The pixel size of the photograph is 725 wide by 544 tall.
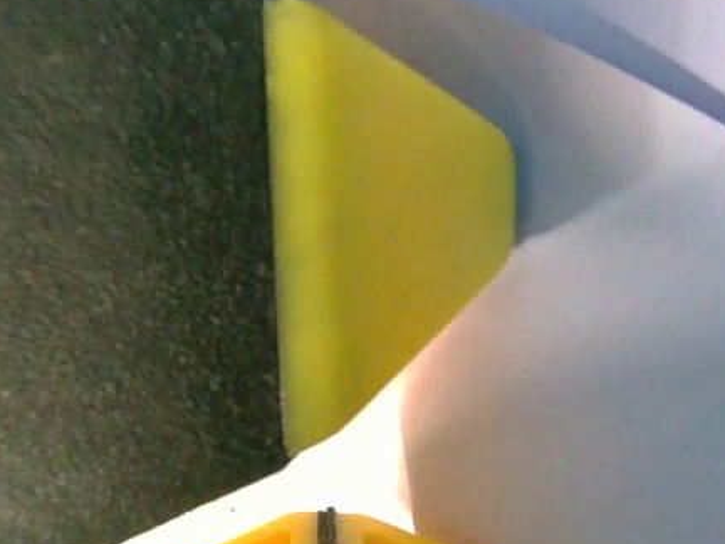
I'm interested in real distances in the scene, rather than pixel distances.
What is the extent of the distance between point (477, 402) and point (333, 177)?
5.2 centimetres

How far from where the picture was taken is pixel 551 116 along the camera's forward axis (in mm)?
81

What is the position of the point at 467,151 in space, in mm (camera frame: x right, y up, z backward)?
(10, 12, -67)

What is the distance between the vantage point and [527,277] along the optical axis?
8.5 cm

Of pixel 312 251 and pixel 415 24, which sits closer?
pixel 312 251

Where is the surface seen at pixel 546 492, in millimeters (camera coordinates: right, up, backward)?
(25, -30, -88)

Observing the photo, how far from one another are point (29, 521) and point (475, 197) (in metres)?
0.051

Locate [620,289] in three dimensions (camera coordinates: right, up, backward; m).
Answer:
(0.030, -0.002, -0.079)

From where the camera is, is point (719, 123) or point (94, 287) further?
point (719, 123)

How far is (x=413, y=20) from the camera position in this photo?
0.290 ft

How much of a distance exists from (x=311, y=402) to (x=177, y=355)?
1.1 centimetres

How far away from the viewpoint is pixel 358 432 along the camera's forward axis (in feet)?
0.342

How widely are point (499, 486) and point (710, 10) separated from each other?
6.3cm

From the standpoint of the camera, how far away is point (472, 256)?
0.071 metres

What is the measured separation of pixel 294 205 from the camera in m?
0.049

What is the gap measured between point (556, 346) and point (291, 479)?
5.5 cm

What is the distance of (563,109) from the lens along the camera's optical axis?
0.261 feet

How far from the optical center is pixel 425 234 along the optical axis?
62 mm

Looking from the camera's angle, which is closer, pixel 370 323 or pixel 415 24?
pixel 370 323

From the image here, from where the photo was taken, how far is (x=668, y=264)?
0.076m

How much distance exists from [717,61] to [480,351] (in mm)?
43
